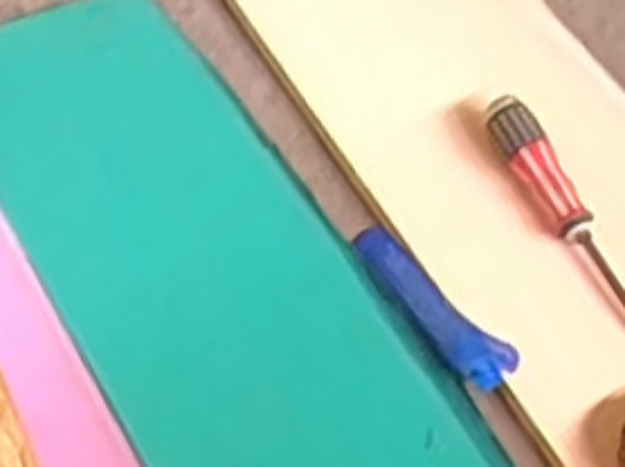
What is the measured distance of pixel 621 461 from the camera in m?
0.706

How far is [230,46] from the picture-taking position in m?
0.914

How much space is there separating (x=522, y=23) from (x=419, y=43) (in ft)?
0.223

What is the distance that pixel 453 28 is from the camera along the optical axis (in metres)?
0.899

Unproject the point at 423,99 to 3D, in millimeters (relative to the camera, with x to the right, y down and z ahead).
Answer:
(70, -84, 879)

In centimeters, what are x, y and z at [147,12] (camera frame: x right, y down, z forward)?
(-10.8, -14.5, 91.5)

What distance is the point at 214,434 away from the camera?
29.24 inches

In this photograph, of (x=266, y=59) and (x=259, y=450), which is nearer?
(x=259, y=450)

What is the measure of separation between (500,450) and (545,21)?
1.009 ft

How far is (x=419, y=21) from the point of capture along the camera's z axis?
905 millimetres

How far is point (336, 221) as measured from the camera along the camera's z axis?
2.678ft

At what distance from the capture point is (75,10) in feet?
3.020

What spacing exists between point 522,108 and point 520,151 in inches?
1.00

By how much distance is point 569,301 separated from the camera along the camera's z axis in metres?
0.793

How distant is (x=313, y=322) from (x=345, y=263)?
4.0 centimetres

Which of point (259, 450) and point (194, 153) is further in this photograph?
point (194, 153)

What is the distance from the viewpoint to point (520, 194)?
0.829 meters

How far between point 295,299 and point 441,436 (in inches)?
4.76

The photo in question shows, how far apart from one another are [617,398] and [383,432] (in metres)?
0.124

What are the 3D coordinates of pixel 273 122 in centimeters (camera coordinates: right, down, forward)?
(-2.4, -6.9, 86.6)
